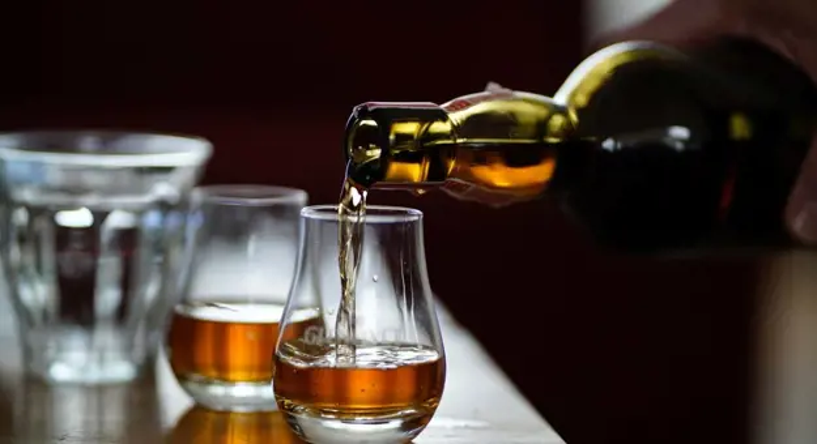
For a 0.017 metres opening, is the bottle neck at [396, 142] narrow enough?
(1) No
(2) Yes
(1)
What would a ruler say the glass rim at [369, 217] is, lengthwise?
(1) 0.046 metres
(2) 0.028 metres
(1)
What's the overall length of the whisky tumbler in background at [233, 293]?
(1) 0.251 metres
(2) 0.152 metres
(3) 0.091 metres
(4) 0.417 metres
(3)
